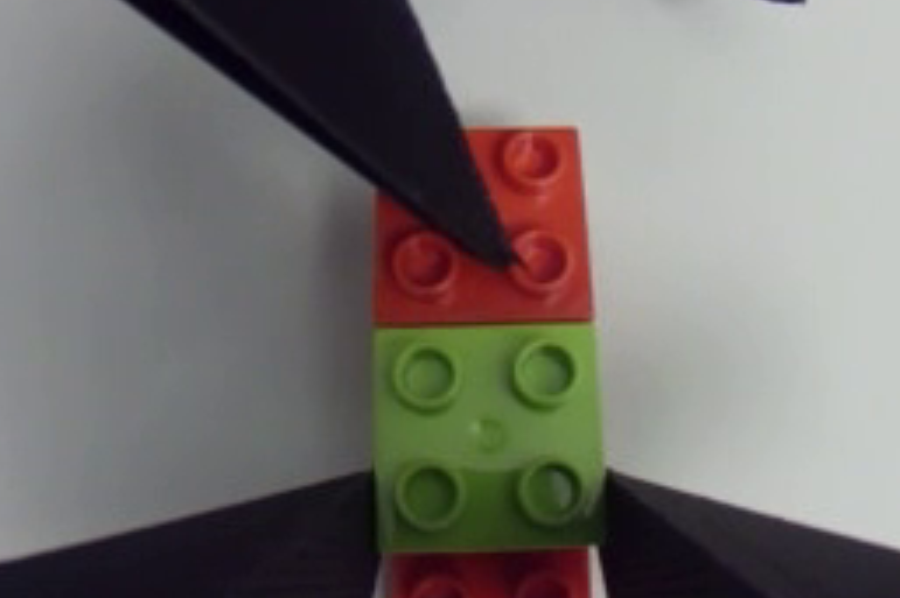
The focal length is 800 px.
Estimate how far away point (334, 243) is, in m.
0.14
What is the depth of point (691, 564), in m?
0.07
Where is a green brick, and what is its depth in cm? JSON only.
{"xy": [488, 389], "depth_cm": 10.5}
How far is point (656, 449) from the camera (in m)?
0.13
